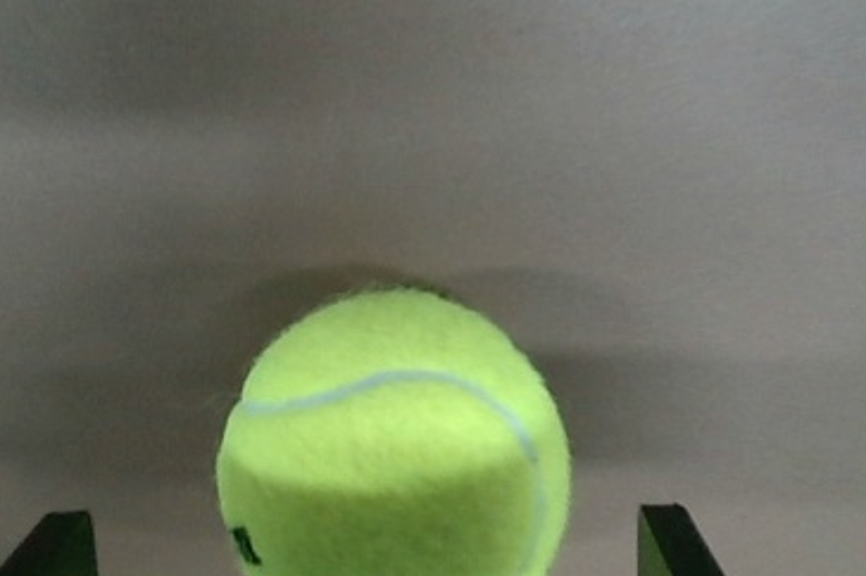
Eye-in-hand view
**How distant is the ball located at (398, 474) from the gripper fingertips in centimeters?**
~1.9 centimeters

